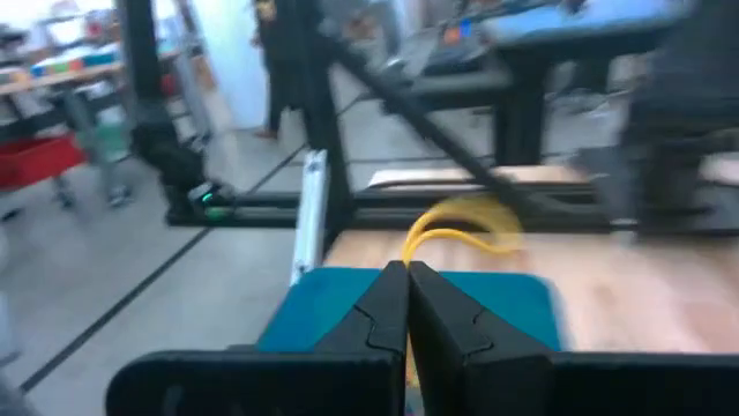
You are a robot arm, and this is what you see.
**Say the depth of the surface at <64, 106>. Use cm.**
Looks like 270.1 centimetres.

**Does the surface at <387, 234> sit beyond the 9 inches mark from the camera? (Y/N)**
Y

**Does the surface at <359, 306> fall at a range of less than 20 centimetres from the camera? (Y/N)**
Y

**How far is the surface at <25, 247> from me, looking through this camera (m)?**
Roughly 2.435 metres.

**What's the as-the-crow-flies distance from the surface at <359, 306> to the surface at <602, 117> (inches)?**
Estimated: 143.3 inches.

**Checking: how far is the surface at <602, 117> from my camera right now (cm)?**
Looks like 307.9 centimetres.

